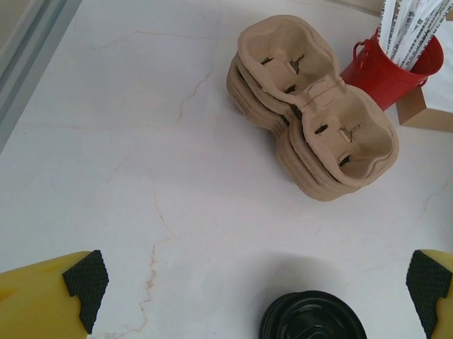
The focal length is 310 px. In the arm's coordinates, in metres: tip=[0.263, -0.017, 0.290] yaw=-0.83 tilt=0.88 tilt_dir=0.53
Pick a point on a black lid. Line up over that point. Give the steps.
Black lid: pixel (310, 315)
Going straight down, the gripper lands at: (196, 279)
Error right in the image ≈ 0.113 m
Error up in the image ≈ -0.035 m
Image right, in the arm's axes = (cos(yaw), sin(yaw)) = (cos(-0.83), sin(-0.83)) = (0.675, -0.738)
Image up, in the arm's axes = (-sin(yaw), cos(yaw)) = (0.738, 0.675)
Move = error right · image right + error up · image up = 0.113 · (0.675, -0.738) + (-0.035) · (0.738, 0.675) = (0.050, -0.107) m
Goal = tip + move = (0.263, -0.017) + (0.050, -0.107) = (0.313, -0.124) m
Distance to move = √(0.050² + (-0.107)²) = 0.118 m
Lined up before the move (within 0.02 m)? 0.118 ≥ 0.02, so no
